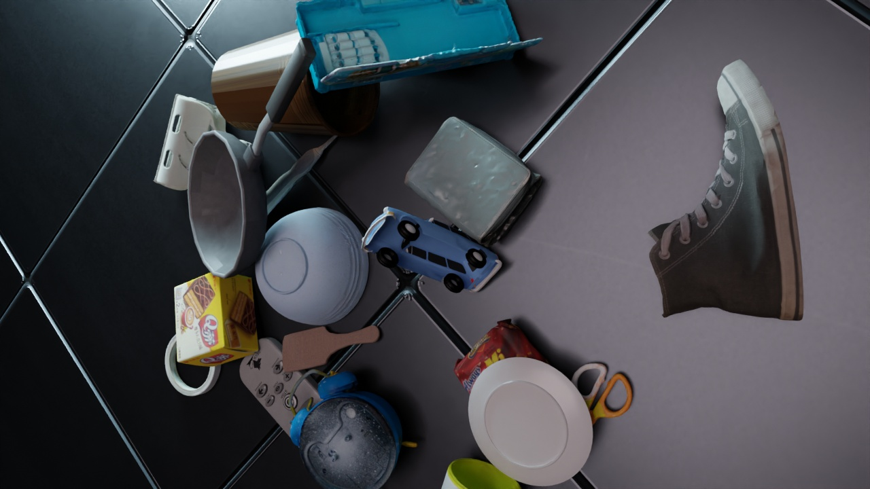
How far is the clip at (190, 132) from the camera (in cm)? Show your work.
Edges: (202, 100), (179, 190)
True size parallel to the image plane ≈ 12.5 cm
Apparent size = √((202 - 179)² + (190 - 100)²) = 93 px
Focal length ≈ 620 px
Depth = focal length × true size / apparent size = 620 × 12.5 / 93 = 83.3 cm
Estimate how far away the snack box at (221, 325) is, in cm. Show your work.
Edges: (208, 272), (208, 366)
True size parallel to the image plane ≈ 12.3 cm
Apparent size = 366 - 272 = 94 px
Depth = focal length × true size / apparent size = 620 × 12.3 / 94 = 81.1 cm
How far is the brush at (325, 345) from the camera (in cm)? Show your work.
Edges: (281, 356), (380, 332)
True size parallel to the image plane ≈ 12.6 cm
Apparent size = √((380 - 281)² + (356 - 332)²) = 102 px
Depth = focal length × true size / apparent size = 620 × 12.6 / 102 = 76.6 cm
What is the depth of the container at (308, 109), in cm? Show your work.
Edges: (211, 76), (379, 87)
True size parallel to the image plane ≈ 20.3 cm
Apparent size = √((379 - 211)² + (87 - 76)²) = 168 px
Depth = focal length × true size / apparent size = 620 × 20.3 / 168 = 74.9 cm
